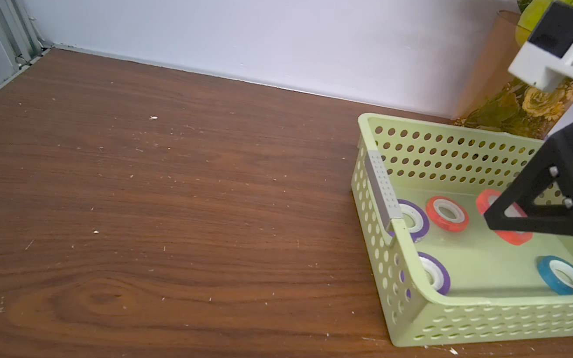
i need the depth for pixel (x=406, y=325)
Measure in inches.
7.5

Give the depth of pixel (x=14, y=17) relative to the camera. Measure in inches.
19.7

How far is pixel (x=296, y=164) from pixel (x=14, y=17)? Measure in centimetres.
43.7

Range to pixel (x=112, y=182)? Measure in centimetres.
32.4

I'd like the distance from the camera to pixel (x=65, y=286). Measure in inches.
9.3

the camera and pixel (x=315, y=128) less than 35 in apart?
yes

